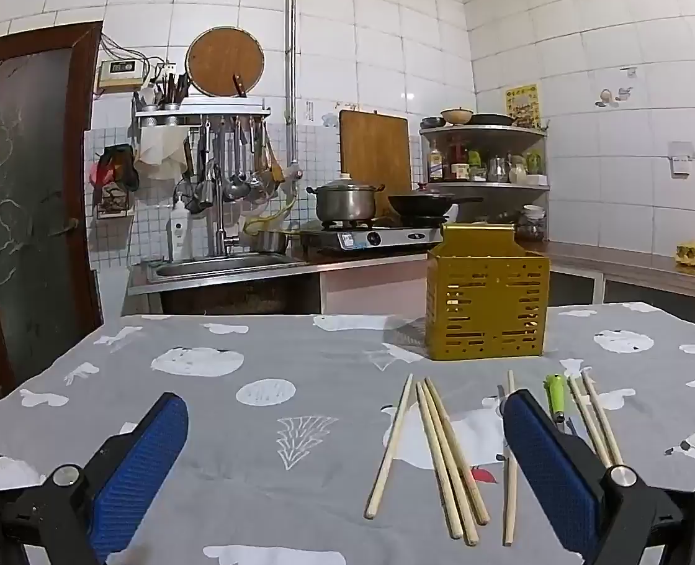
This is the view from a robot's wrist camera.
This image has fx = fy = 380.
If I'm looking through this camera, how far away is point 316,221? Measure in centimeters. Approx. 175 centimeters
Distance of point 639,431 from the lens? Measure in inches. Approx. 10 inches
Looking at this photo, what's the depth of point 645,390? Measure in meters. Approx. 0.32 meters
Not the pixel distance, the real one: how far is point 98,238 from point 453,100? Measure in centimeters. Approx. 216 centimeters
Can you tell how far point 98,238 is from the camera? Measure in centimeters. Approx. 136 centimeters
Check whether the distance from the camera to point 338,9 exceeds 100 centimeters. Yes
